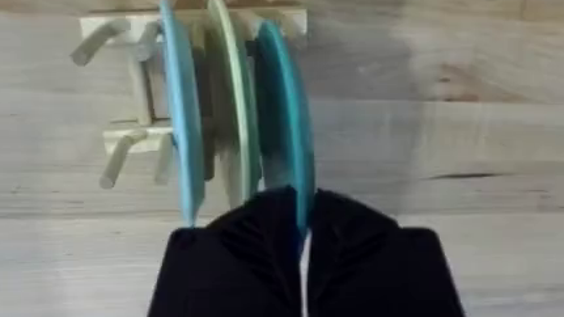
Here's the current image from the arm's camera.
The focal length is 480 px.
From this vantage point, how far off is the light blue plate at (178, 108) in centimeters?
20.6

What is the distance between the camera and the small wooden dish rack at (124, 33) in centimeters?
27.1

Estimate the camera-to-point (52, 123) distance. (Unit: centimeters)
30.5

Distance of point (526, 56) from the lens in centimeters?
32.0

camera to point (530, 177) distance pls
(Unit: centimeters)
36.1

